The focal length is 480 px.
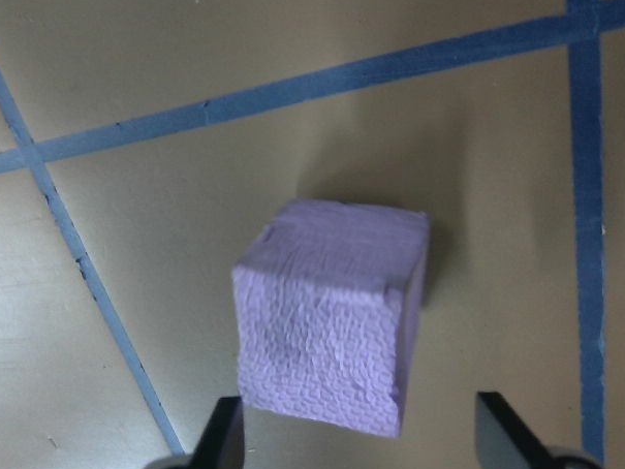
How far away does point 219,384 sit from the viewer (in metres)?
0.269

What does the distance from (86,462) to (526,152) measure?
0.342 m

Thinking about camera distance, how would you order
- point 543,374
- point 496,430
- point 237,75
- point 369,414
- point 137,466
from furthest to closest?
point 137,466 → point 543,374 → point 237,75 → point 369,414 → point 496,430

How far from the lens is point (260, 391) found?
6.52 inches

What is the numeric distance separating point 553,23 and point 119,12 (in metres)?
0.159

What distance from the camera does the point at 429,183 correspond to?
0.617 ft

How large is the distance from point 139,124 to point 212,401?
0.159 metres

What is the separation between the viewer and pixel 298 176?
20.1cm

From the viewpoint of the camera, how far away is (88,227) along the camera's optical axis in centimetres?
24.0

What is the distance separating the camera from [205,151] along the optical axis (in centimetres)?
20.7

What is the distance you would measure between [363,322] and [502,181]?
0.083 metres

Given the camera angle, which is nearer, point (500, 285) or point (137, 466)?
point (500, 285)

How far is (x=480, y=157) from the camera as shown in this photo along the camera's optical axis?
17.9 cm

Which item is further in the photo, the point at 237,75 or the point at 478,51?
the point at 237,75

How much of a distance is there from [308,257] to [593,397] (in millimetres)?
156

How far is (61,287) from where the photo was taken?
0.263 metres

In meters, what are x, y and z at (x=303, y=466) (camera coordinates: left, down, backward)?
(0.005, 0.137, -0.283)

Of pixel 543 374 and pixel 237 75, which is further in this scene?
pixel 543 374

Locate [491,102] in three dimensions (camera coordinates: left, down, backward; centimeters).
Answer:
(-6.4, -4.7, -17.0)

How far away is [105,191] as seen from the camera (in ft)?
0.748

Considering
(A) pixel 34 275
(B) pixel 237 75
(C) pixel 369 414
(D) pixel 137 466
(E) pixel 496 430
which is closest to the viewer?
(E) pixel 496 430

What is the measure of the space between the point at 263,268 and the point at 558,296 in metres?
0.127

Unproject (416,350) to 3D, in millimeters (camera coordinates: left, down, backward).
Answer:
(-50, 55, -225)
